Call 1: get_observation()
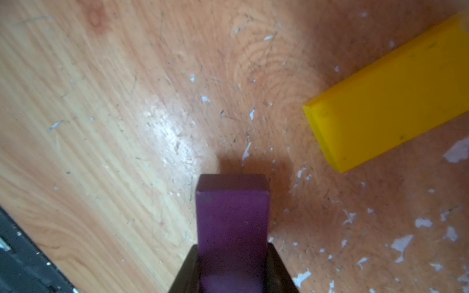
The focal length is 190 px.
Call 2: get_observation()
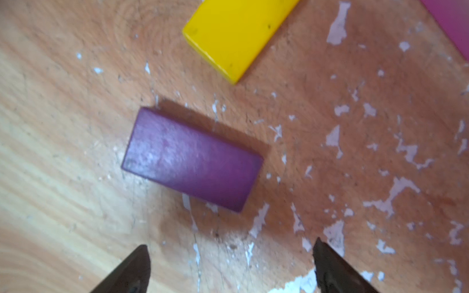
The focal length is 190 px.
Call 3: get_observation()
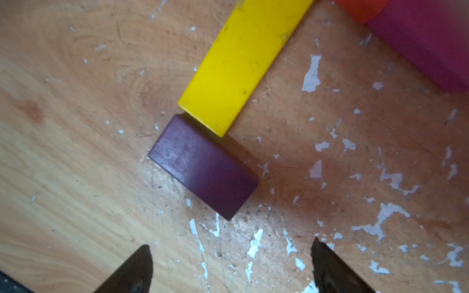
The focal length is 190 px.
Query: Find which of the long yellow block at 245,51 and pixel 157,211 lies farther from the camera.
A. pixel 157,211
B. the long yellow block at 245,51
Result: A
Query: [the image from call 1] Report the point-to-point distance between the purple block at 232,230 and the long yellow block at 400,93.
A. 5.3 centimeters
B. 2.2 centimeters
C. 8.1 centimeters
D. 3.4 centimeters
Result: C
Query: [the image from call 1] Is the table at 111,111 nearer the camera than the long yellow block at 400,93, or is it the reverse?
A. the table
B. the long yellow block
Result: B
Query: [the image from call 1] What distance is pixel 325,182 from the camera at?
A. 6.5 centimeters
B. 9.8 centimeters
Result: B
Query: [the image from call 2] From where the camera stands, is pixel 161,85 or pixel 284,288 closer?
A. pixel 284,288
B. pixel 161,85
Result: B
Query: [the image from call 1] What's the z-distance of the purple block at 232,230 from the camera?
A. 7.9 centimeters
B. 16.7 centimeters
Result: A
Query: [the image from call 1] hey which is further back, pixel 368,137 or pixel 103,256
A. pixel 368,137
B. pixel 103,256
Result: B
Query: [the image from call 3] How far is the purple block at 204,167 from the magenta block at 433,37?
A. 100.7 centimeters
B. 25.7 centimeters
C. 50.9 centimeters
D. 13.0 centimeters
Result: D
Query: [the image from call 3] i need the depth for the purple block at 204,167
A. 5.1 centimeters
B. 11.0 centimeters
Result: B
